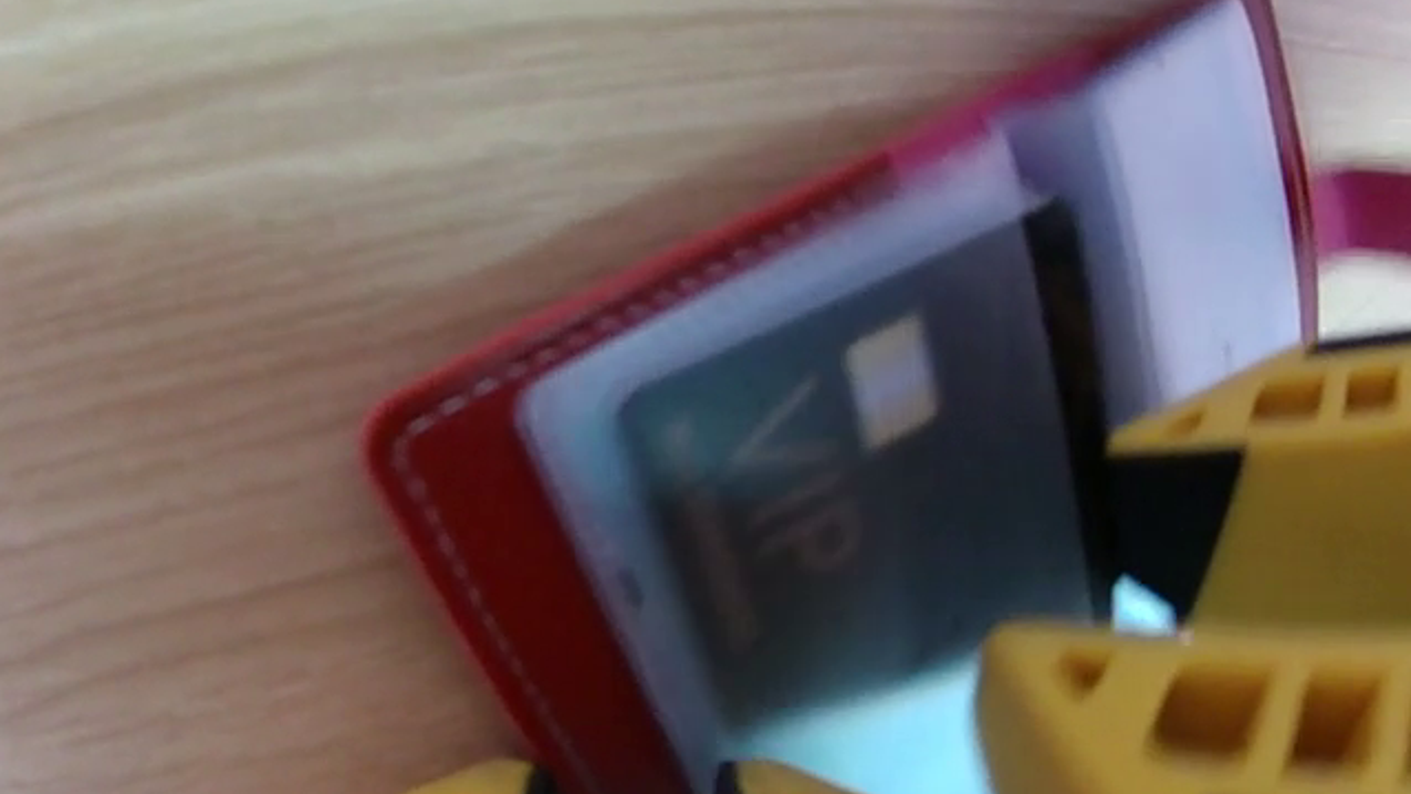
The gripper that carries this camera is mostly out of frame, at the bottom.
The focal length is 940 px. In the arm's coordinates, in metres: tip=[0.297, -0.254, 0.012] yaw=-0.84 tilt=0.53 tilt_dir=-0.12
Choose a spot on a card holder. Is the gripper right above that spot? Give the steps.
Card holder: at (465, 476)
Going straight down, the gripper lands at: (632, 783)
Gap right in the image ~ -0.016 m
Gap up in the image ~ 0.036 m
Image right, in the arm's axes = (cos(yaw), sin(yaw)) = (cos(-0.84), sin(-0.84)) = (0.667, -0.745)
Image up, in the arm's axes = (-sin(yaw), cos(yaw)) = (0.745, 0.667)
Move = gap right * image right + gap up * image up = -0.016 * (0.667, -0.745) + 0.036 * (0.745, 0.667) = (0.016, 0.036) m
New position = tip + move = (0.297, -0.254) + (0.016, 0.036) = (0.313, -0.218) m
Length of the move = sqrt(0.016**2 + 0.036**2) = 0.039 m
Lined up (within 0.02 m)? 0.039 >= 0.02, so no
